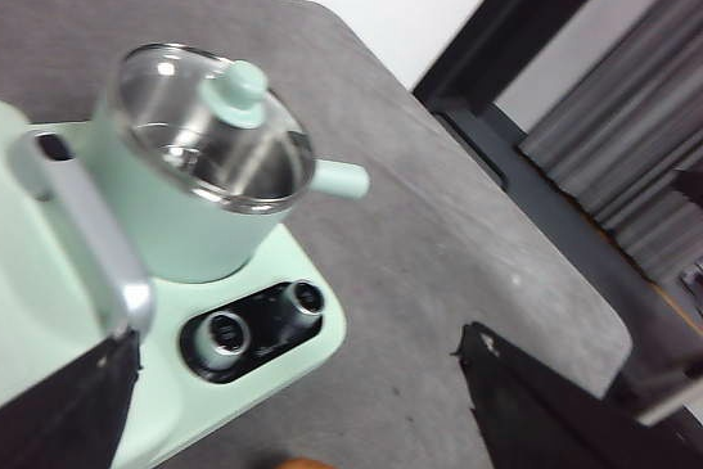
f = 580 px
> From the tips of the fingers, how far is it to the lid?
I'd put it at 30.2 cm.
